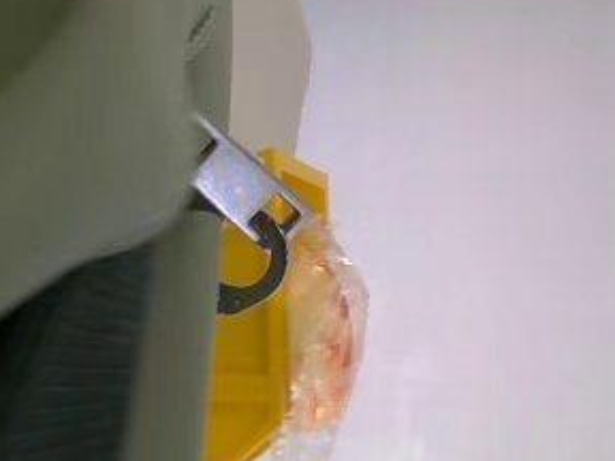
Q: More than 30 cm between the camera and the spot at pixel 272,374?
A: Yep.
Q: More than 10 cm between the camera and the spot at pixel 26,412?
A: Nope.
Q: More than 30 cm between the camera and the spot at pixel 312,393?
A: Yep.
Q: More than 5.2 cm between the camera and the spot at pixel 80,287?
A: Yep.
Q: If I drew a straight line from the spot at pixel 272,374 to the spot at pixel 26,412, how long would it be? Tell me briefly.
A: Estimated: 41.7 cm.
